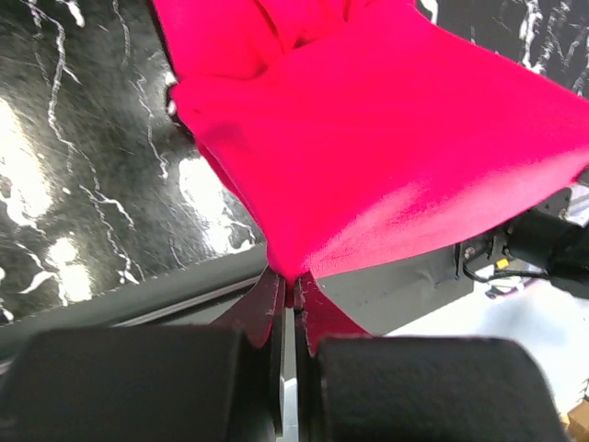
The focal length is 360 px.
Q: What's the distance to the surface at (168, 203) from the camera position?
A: ~0.263 metres
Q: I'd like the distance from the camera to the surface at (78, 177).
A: ~0.233 metres
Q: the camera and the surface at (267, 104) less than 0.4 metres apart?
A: yep
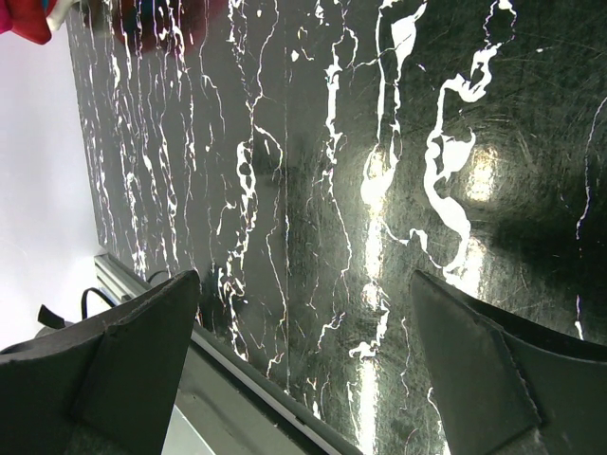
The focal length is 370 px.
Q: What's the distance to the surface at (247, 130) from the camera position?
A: ~0.284 metres
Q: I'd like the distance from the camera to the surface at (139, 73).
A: ~0.423 metres
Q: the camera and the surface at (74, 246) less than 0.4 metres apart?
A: nope
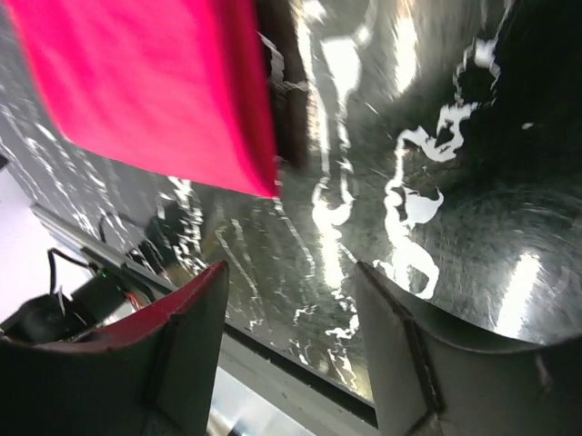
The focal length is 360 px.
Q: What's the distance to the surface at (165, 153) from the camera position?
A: ~0.176 metres
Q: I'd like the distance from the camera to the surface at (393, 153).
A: ~0.134 metres
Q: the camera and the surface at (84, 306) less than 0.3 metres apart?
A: nope
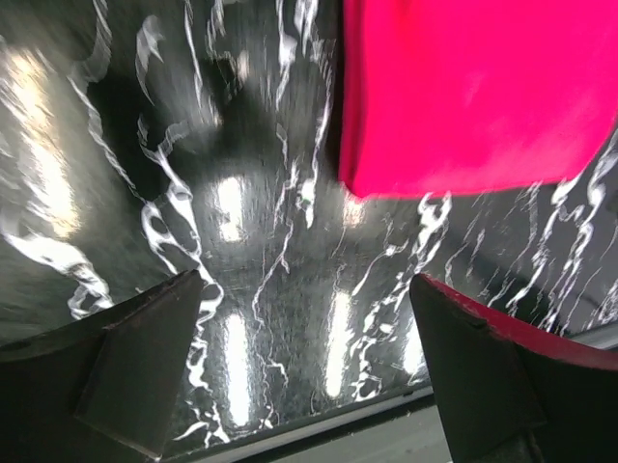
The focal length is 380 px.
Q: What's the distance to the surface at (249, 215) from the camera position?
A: ~0.201 metres
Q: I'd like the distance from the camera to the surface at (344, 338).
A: ~0.276 metres
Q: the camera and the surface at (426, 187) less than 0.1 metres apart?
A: nope
